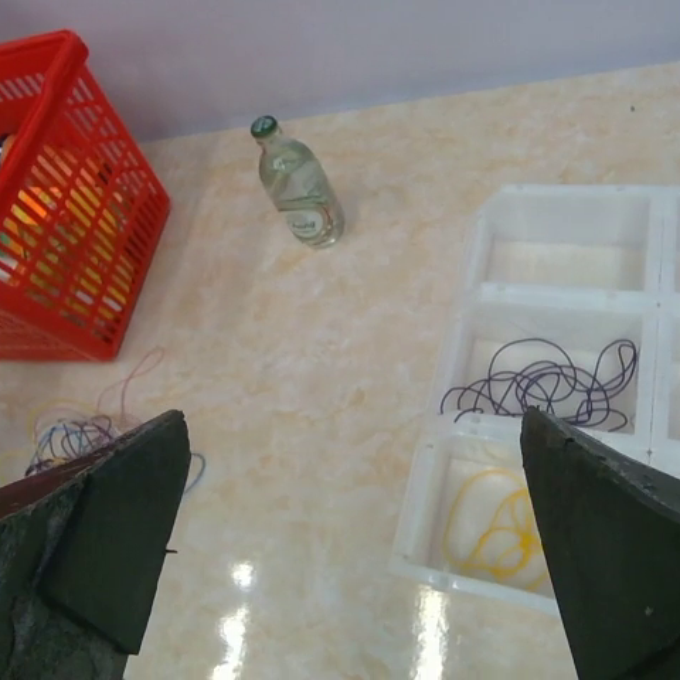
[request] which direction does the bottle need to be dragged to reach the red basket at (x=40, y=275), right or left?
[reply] left
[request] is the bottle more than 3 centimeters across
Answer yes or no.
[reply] yes
